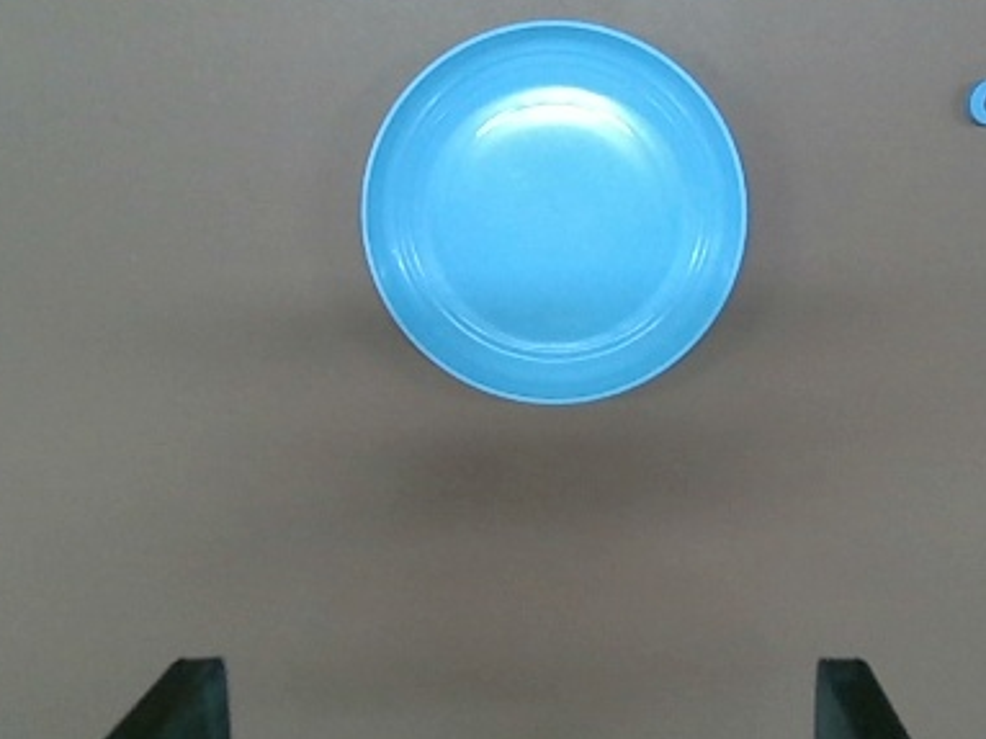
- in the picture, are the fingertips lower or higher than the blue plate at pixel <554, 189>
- lower
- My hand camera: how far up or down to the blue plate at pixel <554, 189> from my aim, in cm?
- up 9.0 cm
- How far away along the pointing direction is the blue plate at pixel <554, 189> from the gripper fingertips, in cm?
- 37.1 cm
